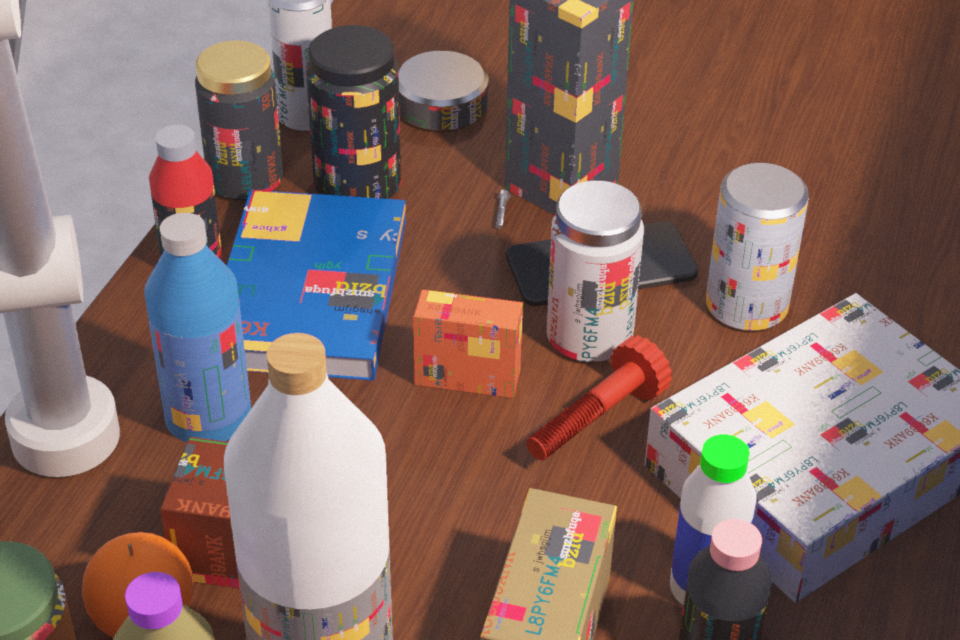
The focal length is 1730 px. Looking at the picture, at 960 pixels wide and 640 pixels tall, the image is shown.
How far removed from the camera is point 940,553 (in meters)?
1.197

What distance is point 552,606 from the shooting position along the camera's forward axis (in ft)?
3.498

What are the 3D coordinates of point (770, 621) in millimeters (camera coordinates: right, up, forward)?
(194, -201, 1153)

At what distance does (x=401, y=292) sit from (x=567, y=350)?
0.500ft

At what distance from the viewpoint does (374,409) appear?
1.293m

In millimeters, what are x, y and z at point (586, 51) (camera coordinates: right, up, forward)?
(83, 209, 1345)

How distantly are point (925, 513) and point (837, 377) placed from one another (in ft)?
0.371

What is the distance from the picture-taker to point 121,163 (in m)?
2.824

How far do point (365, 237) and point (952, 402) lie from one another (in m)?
0.482

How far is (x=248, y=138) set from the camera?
1424 mm

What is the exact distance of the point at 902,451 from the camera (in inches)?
46.62

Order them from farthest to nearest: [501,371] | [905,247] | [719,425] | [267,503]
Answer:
[905,247]
[501,371]
[719,425]
[267,503]

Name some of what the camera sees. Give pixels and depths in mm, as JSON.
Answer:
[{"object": "bolt", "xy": [628, 377], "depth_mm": 1275}, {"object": "can", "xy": [442, 91], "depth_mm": 1533}]

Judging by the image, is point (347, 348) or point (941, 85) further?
point (941, 85)

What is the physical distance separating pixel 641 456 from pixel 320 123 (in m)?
0.390

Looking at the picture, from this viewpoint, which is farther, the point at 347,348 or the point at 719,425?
the point at 347,348

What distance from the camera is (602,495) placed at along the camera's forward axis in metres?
1.233

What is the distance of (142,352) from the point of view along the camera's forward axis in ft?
4.381
